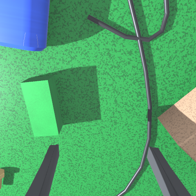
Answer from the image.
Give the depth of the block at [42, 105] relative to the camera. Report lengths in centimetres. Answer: About 12.7 cm
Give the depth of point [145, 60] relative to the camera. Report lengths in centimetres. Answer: About 13.3 cm
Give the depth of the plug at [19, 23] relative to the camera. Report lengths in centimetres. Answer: About 9.9 cm
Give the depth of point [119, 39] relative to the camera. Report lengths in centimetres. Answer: About 12.7 cm
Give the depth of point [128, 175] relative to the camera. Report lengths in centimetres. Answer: About 17.2 cm
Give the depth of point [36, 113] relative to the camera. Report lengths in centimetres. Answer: About 12.9 cm
